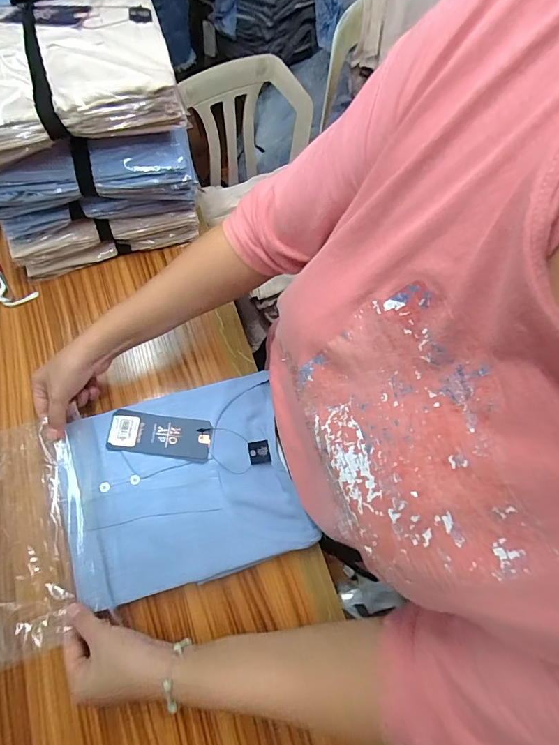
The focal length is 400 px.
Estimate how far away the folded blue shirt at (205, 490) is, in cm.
45.6
